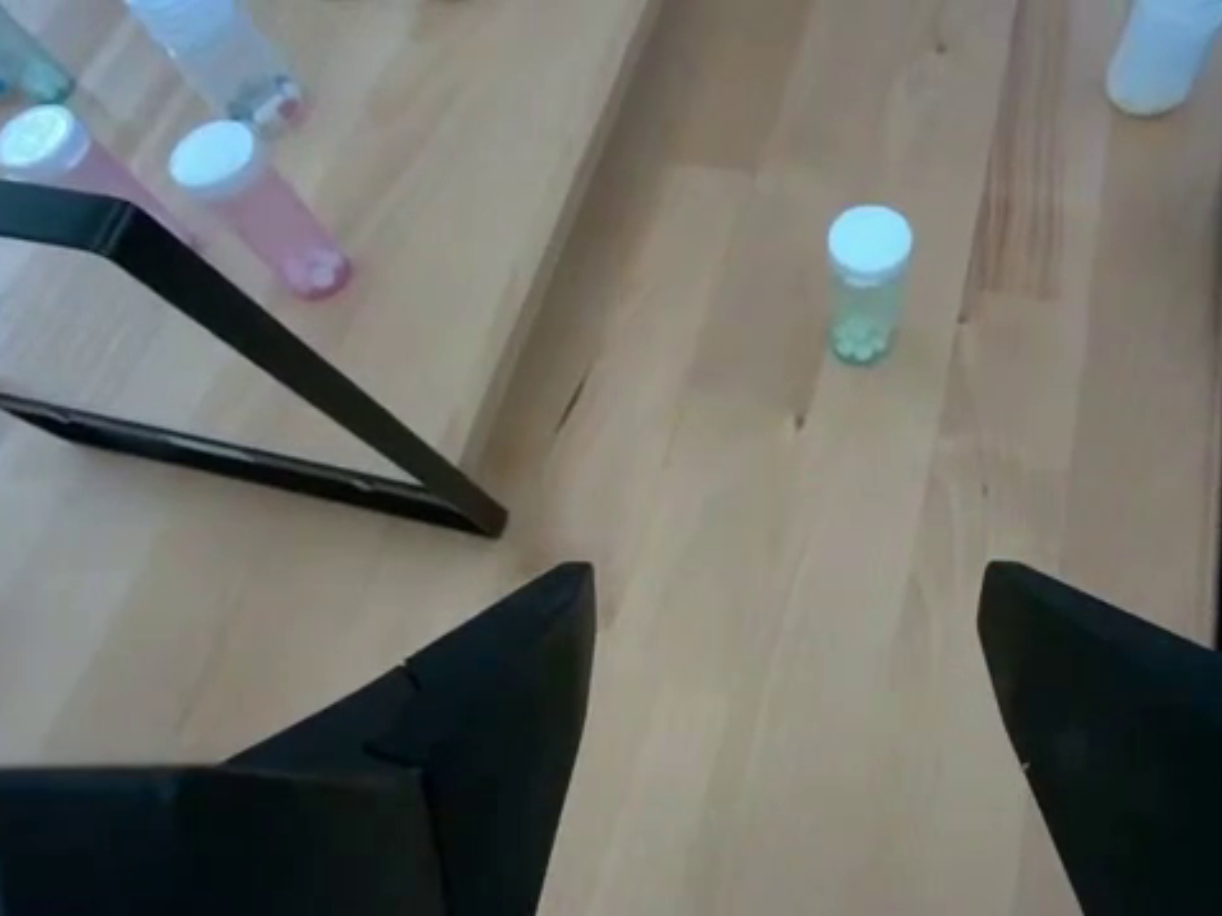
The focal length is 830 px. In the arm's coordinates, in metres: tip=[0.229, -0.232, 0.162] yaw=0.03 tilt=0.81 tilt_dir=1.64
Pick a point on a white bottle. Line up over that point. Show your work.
White bottle: at (1146, 98)
Spot straight below the gripper: (770, 761)
Gap right in the image ≈ 0.165 m
Gap up in the image ≈ 0.252 m
Image right, in the arm's axes = (cos(yaw), sin(yaw)) = (cos(0.03), sin(0.03)) = (1.000, 0.030)
Image up, in the arm's axes = (-sin(yaw), cos(yaw)) = (-0.030, 1.000)
Move = gap right × image right + gap up × image up = 0.165 × (1.000, 0.030) + 0.252 × (-0.030, 1.000) = (0.157, 0.257) m
Goal = tip + move = (0.229, -0.232) + (0.157, 0.257) = (0.386, 0.025) m
Length of the move = √(0.157² + 0.257²) = 0.301 m
Lined up already (within 0.02 m)? 0.301 ≥ 0.02, so no
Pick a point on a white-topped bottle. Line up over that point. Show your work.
White-topped bottle: at (868, 238)
Spot straight below the gripper: (770, 761)
Gap right in the image ≈ 0.035 m
Gap up in the image ≈ 0.148 m
Image right, in the arm's axes = (cos(yaw), sin(yaw)) = (cos(0.03), sin(0.03)) = (1.000, 0.030)
Image up, in the arm's axes = (-sin(yaw), cos(yaw)) = (-0.030, 1.000)
Move = gap right × image right + gap up × image up = 0.035 × (1.000, 0.030) + 0.148 × (-0.030, 1.000) = (0.031, 0.149) m
Goal = tip + move = (0.229, -0.232) + (0.031, 0.149) = (0.260, -0.083) m
Length of the move = √(0.031² + 0.149²) = 0.152 m
Lined up already (within 0.02 m)? 0.152 ≥ 0.02, so no
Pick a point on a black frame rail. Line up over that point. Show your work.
Black frame rail: at (98, 225)
Spot straight below the gripper: (770, 761)
Gap right in the image ≈ -0.115 m
Gap up in the image ≈ 0.067 m
Image right, in the arm's axes = (cos(yaw), sin(yaw)) = (cos(0.03), sin(0.03)) = (1.000, 0.030)
Image up, in the arm's axes = (-sin(yaw), cos(yaw)) = (-0.030, 1.000)
Move = gap right × image right + gap up × image up = -0.115 × (1.000, 0.030) + 0.067 × (-0.030, 1.000) = (-0.117, 0.064) m
Goal = tip + move = (0.229, -0.232) + (-0.117, 0.064) = (0.112, -0.168) m
Length of the move = √((-0.117)² + 0.064²) = 0.133 m
Lined up already (within 0.02 m)? 0.133 ≥ 0.02, so no
